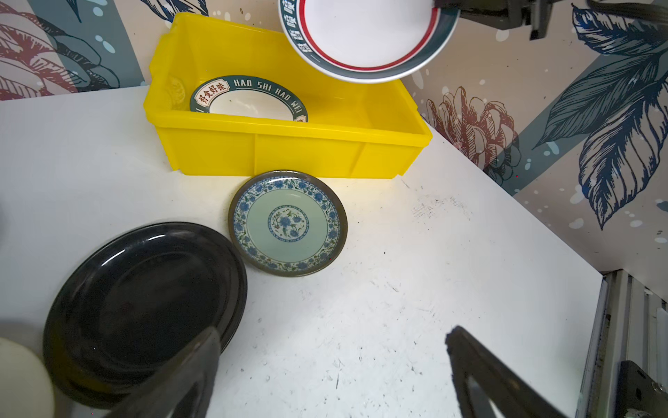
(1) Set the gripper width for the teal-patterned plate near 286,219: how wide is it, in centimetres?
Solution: Approximately 15.1 cm.
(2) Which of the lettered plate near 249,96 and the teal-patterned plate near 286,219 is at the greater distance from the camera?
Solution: I think the lettered plate.
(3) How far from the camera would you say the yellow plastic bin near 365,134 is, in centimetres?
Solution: I'd say 31.3 cm.
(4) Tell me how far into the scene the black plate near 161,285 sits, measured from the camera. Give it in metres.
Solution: Depth: 0.234 m.
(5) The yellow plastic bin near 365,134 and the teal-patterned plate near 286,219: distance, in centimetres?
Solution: Just about 15.1 cm.
